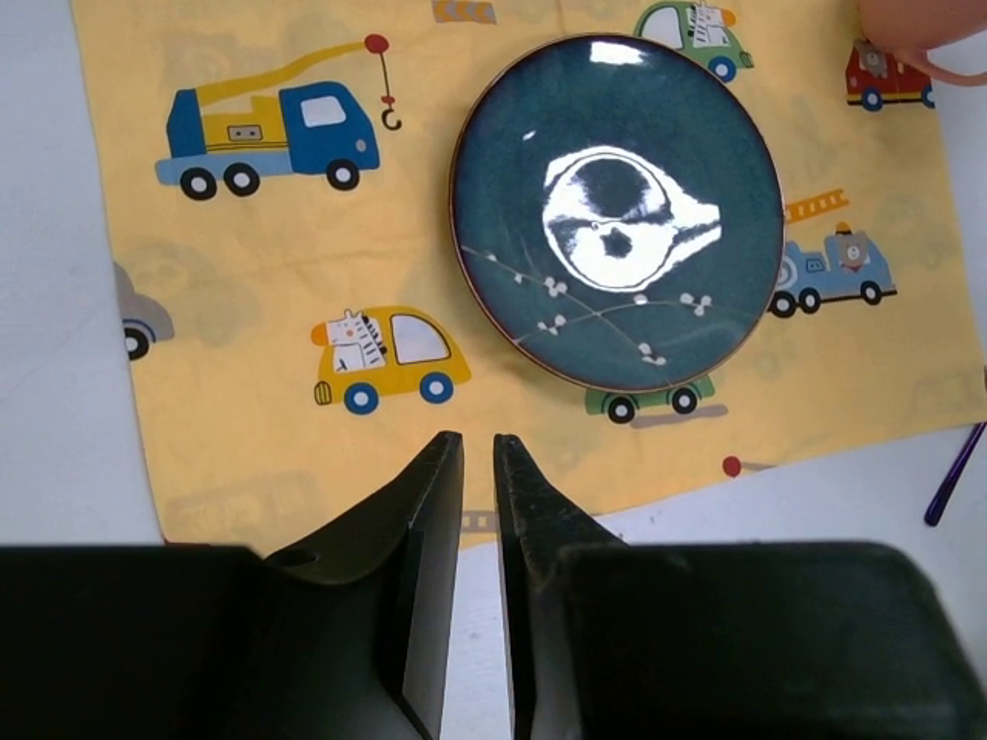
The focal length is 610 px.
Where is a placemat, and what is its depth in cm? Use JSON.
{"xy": [296, 299], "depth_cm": 33.0}
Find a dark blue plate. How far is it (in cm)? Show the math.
Pixel: (619, 211)
Edges: (616, 36), (616, 390)
Span in pixels = 390 - 36 = 354 px
Actual span ≈ 21.1 cm
Distance = focal length * actual span / span in pixels = 610 * 21.1 / 354 = 36.4 cm
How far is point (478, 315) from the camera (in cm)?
35.3
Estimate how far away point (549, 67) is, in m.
0.349
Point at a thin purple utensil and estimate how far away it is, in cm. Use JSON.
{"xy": [944, 494], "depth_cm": 43.6}
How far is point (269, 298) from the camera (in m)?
0.327
